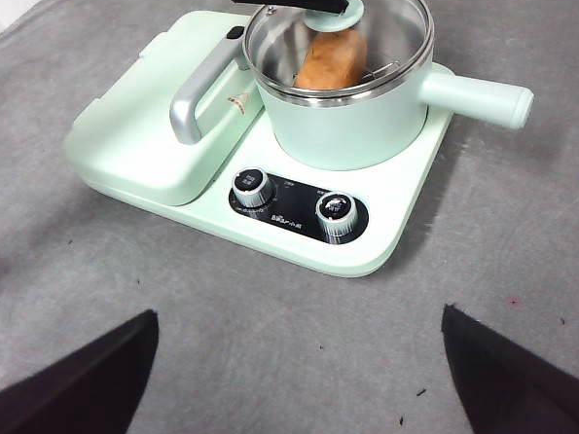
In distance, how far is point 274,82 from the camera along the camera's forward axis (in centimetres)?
34.6

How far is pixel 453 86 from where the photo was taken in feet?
1.131

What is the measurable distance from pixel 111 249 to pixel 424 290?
12.61 inches

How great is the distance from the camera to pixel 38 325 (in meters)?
0.436

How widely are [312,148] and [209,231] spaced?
125 mm

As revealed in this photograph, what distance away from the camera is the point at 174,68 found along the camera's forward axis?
48.0 centimetres

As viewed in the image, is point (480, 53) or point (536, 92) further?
point (480, 53)

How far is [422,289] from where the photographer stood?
1.237 ft

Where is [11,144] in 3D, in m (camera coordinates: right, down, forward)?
(-0.379, -0.099, 0.610)

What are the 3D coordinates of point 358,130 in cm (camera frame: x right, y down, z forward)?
(5.7, -7.1, 35.9)

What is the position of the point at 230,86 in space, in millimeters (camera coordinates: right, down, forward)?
(-58, -128, 432)

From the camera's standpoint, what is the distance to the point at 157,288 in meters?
0.432

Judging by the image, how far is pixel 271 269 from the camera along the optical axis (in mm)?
418

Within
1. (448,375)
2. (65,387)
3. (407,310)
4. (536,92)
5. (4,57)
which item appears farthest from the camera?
(4,57)

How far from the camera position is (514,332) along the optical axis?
343 millimetres

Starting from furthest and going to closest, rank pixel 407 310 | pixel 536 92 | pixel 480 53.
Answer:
pixel 480 53 → pixel 536 92 → pixel 407 310

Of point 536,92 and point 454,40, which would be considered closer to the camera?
point 536,92

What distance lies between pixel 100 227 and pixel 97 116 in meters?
0.120

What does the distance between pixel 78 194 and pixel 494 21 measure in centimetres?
55.7

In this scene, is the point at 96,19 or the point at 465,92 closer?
the point at 465,92

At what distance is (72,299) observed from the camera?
1.461ft

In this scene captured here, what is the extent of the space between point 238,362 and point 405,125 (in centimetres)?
24.8

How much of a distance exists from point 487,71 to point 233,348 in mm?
418
